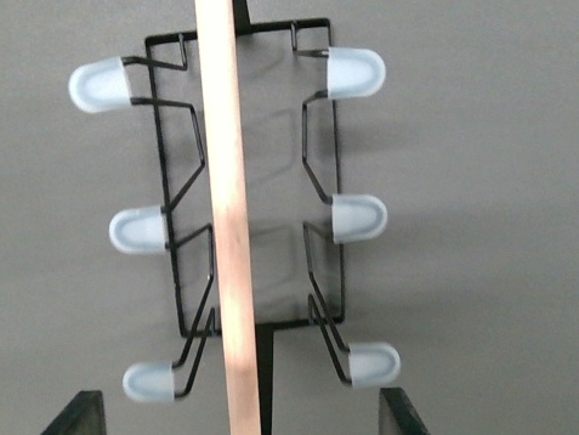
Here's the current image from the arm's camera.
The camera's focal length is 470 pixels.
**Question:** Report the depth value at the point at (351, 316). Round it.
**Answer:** Around 0.38 m.

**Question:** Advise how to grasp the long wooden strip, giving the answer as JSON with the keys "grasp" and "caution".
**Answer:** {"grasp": "close the fingers across its narrow width", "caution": "avoid catching the black wires beside it"}

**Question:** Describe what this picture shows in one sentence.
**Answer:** A black wire frame with six pale, translucent rounded tips sits against a plain grey surface, with a long light wooden strip running in front of it and dark gripper fingertips at the bottom edge.

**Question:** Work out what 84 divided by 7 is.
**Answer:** 84 divided by 7 is 12.

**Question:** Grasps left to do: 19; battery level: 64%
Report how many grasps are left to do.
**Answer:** 19 grasps

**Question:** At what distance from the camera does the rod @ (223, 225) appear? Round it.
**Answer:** Around 0.18 m.

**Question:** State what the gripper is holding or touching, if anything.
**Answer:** Nothing, as far as visible

